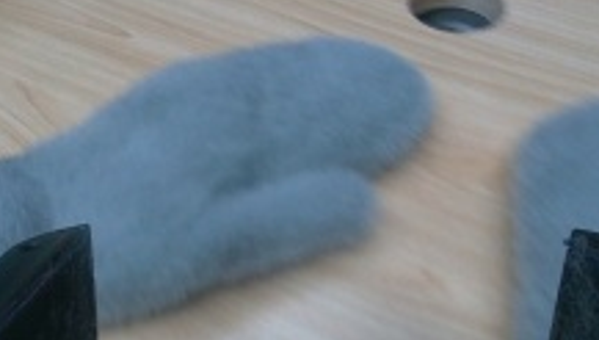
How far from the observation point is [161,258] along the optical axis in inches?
7.70

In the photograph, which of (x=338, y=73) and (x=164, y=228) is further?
(x=338, y=73)

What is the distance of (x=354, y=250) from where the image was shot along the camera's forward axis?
0.228 metres

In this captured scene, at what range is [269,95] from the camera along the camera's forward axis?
244mm

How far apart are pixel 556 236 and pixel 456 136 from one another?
0.080 metres

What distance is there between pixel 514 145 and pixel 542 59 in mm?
63

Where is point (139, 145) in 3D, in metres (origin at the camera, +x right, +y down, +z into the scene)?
(-0.060, -0.009, 0.223)

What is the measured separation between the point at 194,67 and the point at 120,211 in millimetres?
78

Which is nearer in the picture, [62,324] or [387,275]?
[62,324]

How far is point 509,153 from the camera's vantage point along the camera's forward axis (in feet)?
0.857

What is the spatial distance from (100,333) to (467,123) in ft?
0.585

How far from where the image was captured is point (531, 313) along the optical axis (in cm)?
18.5

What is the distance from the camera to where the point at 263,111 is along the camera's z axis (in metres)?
0.238

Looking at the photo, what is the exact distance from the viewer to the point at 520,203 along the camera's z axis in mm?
216

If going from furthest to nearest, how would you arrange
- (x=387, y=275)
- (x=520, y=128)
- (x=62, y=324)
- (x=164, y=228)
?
1. (x=520, y=128)
2. (x=387, y=275)
3. (x=164, y=228)
4. (x=62, y=324)

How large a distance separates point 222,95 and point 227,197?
0.161 ft

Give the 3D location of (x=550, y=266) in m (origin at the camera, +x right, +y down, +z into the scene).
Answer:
(0.079, 0.031, 0.192)

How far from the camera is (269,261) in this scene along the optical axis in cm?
20.8

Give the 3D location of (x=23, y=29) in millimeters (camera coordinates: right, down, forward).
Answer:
(-154, -78, 335)

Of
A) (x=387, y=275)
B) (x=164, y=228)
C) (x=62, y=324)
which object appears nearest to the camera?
(x=62, y=324)

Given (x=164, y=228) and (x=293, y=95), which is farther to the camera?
(x=293, y=95)

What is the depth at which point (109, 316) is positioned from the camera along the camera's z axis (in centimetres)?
20.2

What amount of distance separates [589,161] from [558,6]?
0.149m
